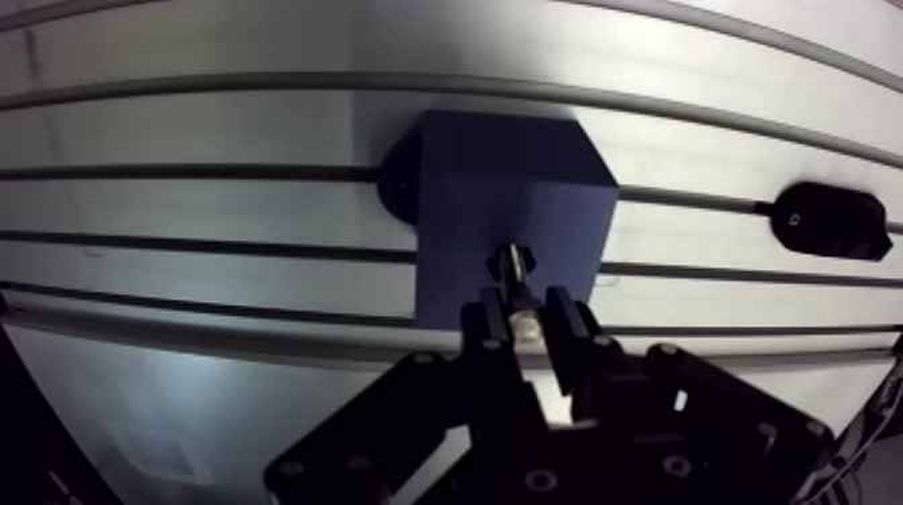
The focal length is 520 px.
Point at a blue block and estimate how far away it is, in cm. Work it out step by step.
Position in the image: (518, 188)
Edges: (414, 225), (614, 182)
Apparent span = sqrt((614 - 414)^2 + (225 - 182)^2) = 205 px
True span: about 7.7 cm
Depth = focal length * true span / apparent span = 520 * 7.7 / 205 = 19.5 cm
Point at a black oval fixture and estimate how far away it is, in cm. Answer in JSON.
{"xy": [832, 222], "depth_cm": 24.3}
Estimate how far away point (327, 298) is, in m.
0.307
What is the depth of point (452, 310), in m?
0.216
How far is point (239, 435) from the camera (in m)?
0.381
